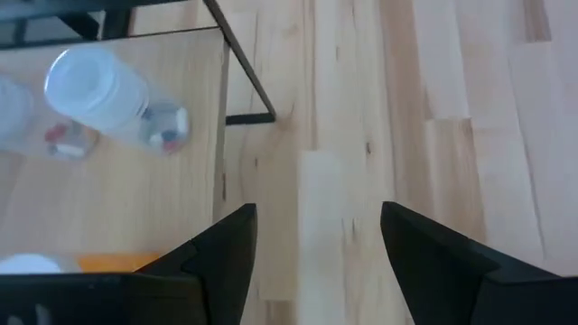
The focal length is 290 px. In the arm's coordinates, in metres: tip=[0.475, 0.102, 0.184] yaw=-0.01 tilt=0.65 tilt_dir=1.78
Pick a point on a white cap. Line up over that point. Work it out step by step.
White cap: pixel (95, 90)
Spot straight below the gripper: (334, 238)
Offset right in the image ≈ -0.089 m
Offset up in the image ≈ 0.050 m
Image right, in the arm's axes = (cos(yaw), sin(yaw)) = (cos(-0.01), sin(-0.01)) = (1.000, -0.010)
Image up, in the arm's axes = (-sin(yaw), cos(yaw)) = (0.010, 1.000)
Move = offset right × image right + offset up × image up = -0.089 × (1.000, -0.010) + 0.050 × (0.010, 1.000) = (-0.088, 0.051) m
New position = tip + move = (0.475, 0.102) + (-0.088, 0.051) = (0.387, 0.153) m
Distance to move = √((-0.088)² + 0.051²) = 0.102 m
Lined up before moving (within 0.02 m)? 0.102 ≥ 0.02, so no
